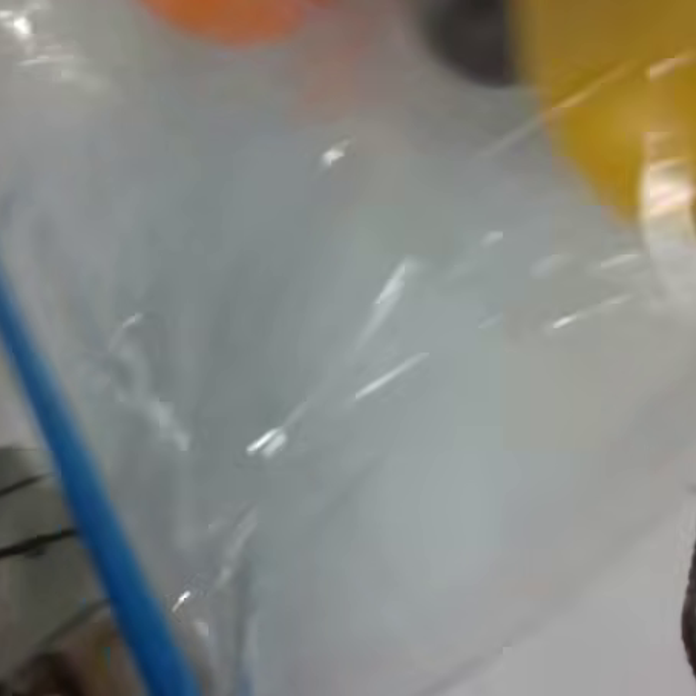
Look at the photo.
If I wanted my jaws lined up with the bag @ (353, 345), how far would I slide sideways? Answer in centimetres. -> The TCP must translate sideways to align with the bag @ (353, 345), by 1.4 cm right.
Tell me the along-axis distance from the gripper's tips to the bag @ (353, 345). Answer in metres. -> To be level with the bag @ (353, 345), the gripper must still advance 0.213 m.
